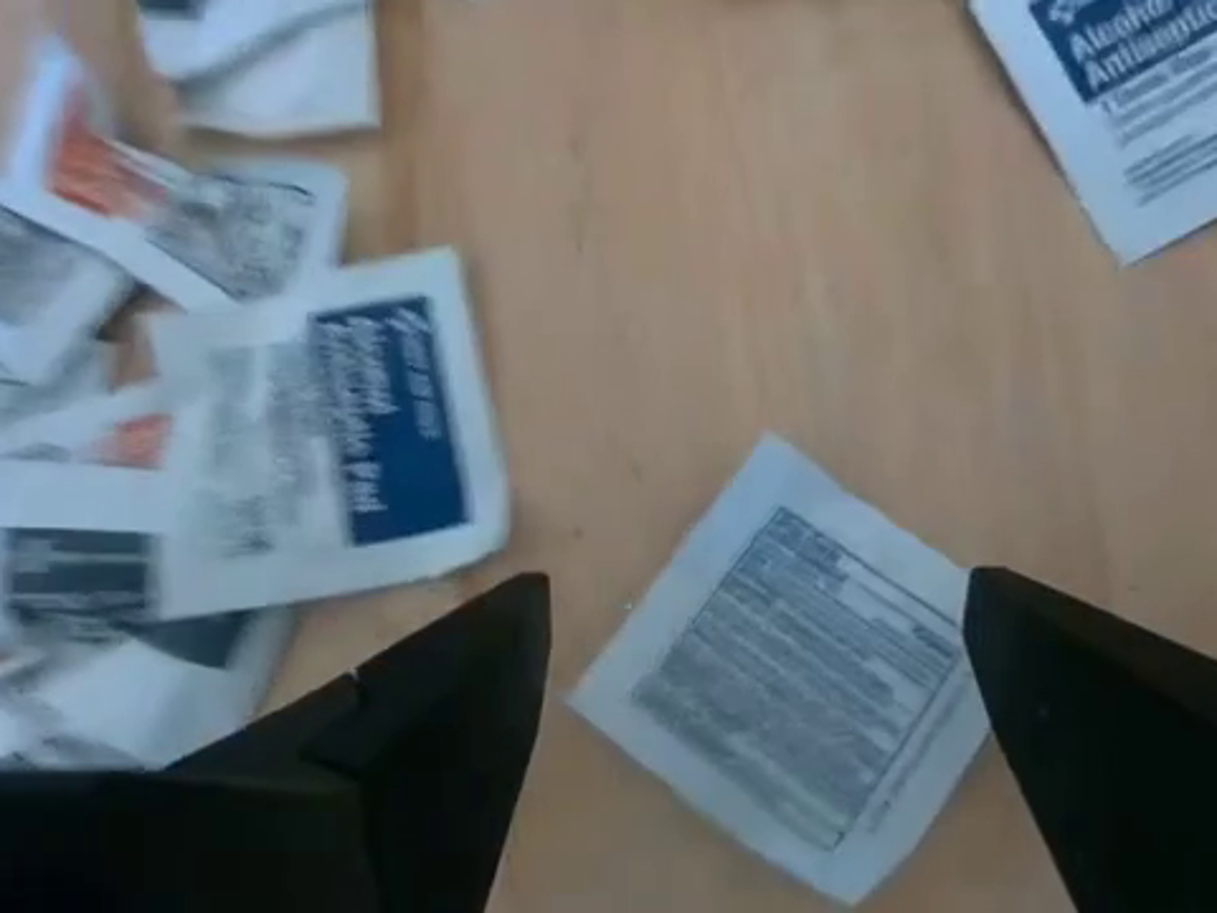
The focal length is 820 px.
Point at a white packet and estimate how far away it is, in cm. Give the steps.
Pixel: (777, 686)
Endpoints: (665, 570), (958, 783)
Size in the image = sqrt((958 - 665)**2 + (783 - 570)**2) = 362 px
Actual size ~ 5.2 cm
Depth = focal length * actual size / size in the image = 820 * 5.2 / 362 = 11.8 cm
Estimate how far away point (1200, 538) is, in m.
0.120
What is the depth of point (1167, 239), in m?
0.125
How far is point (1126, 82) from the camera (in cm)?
12.7
